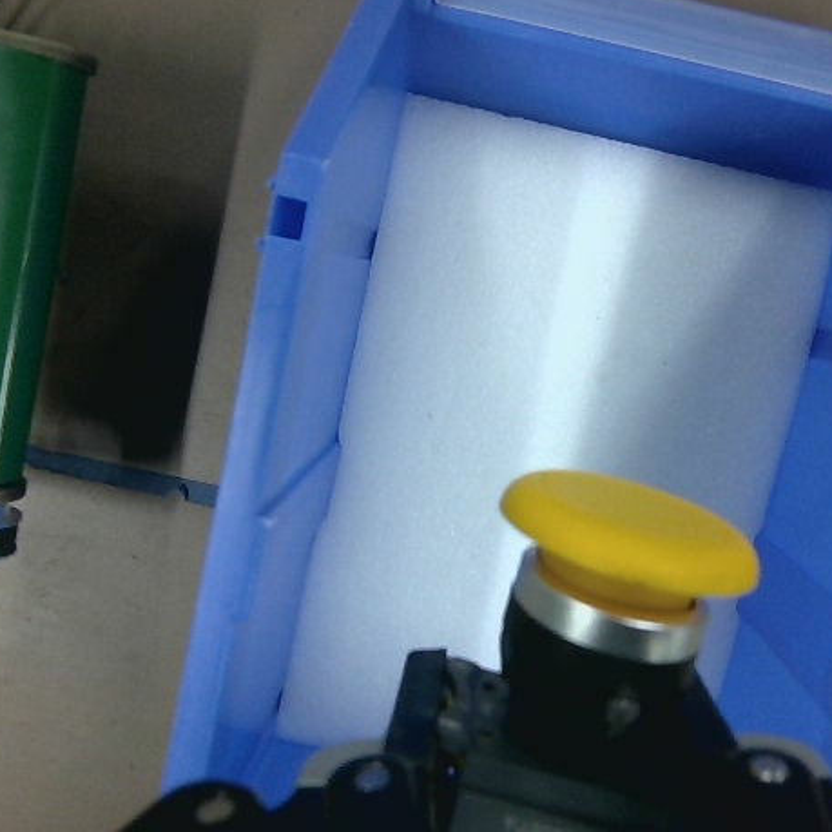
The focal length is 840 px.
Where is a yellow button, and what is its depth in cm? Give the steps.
Pixel: (628, 546)
Opposite edges: (502, 511), (754, 586)
Apparent size = sqrt((754 - 502)^2 + (586 - 511)^2) = 263 px
Physical size ≈ 4.4 cm
Depth = focal length * physical size / apparent size = 840 * 4.4 / 263 = 14.1 cm
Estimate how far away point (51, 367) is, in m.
0.359
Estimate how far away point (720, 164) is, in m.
0.320
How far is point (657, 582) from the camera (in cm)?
13.1
